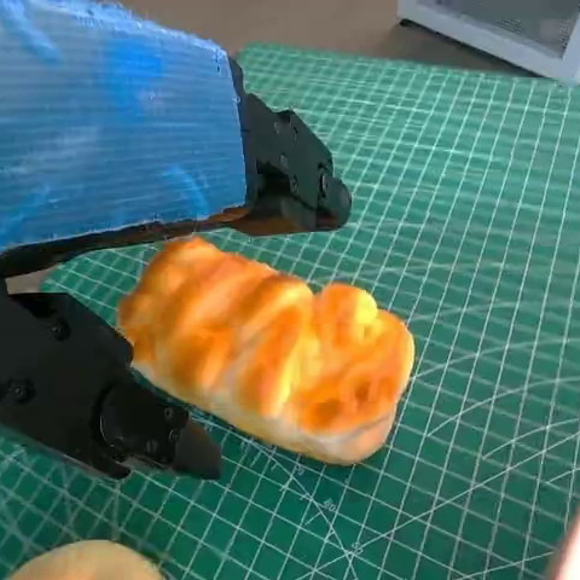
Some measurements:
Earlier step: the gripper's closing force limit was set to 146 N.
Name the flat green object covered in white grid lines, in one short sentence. It is a cutting mat.
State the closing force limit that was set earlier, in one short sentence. The closing force limit was set to 146 N.
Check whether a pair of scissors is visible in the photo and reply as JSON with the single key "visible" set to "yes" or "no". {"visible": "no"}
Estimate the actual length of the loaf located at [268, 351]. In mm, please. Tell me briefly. close to 104 millimetres
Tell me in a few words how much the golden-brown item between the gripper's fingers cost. Can't tell its price from the photo.
